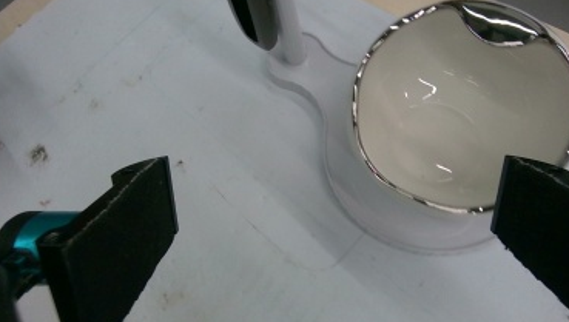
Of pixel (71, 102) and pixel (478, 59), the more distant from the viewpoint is pixel (71, 102).
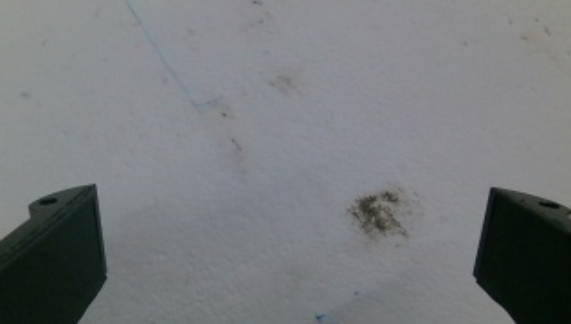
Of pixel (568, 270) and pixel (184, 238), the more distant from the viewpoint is pixel (184, 238).
